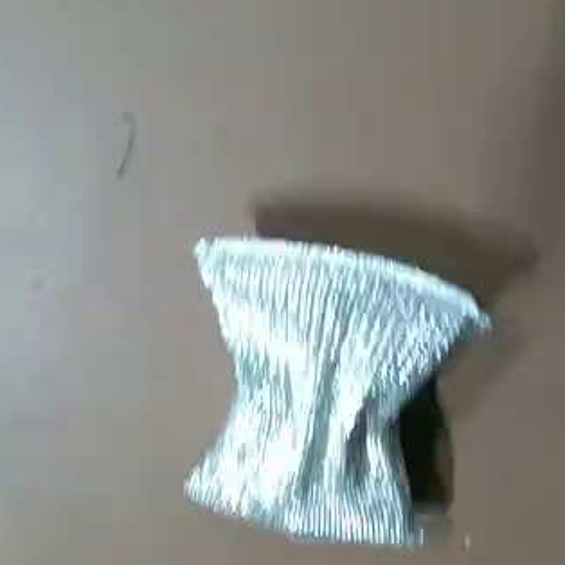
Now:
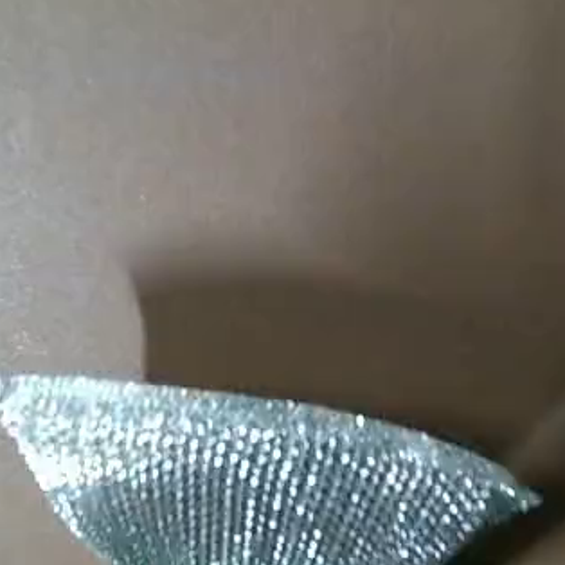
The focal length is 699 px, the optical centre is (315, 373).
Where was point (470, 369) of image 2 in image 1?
[450, 267]
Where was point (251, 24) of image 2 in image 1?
[343, 74]
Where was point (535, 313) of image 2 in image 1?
[485, 234]
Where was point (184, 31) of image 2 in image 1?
[308, 76]
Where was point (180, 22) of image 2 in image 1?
[307, 71]
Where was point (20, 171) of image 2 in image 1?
[208, 146]
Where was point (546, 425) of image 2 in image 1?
[492, 303]
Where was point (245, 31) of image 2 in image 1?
[340, 77]
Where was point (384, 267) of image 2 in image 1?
[404, 205]
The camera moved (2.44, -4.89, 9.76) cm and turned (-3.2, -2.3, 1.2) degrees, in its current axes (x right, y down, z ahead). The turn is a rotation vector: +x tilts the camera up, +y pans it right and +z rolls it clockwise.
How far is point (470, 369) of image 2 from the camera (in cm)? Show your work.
In image 1: (450, 267)
Lens distortion: small
Without the rotation = (450, 267) rotated by (3.2, 2.3, -1.2) degrees = (478, 222)
Parallax in y = 222 - 369 = -147 px
Pixels from centre = 222 - 373 = -151 px
Depth = (focal length · move down - pixels from centre · move ahead) / parallax = (699 · (-4.89) - (-151) · 9.76) / (-147) = (-3418.11 - (-1473.76)) / (-147) = -1944.35 / (-147) = 13.2 cm
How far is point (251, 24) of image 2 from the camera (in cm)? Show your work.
In image 1: (343, 74)
Lens distortion: small
Without the rotation = (343, 74) rotated by (3.2, 2.3, -1.2) degrees = (365, 25)
Parallax in x = 365 - 251 = 114 px
Pixels from centre = 365 - 315 = 50 px
Depth = (focal length · move right - pixels from centre · move ahead) / parallax = (699 · 2.44 - 50 · 9.76) / 114 = (1705.56 - 488) / 114 = 1217.56 / 114 = 10.7 cm
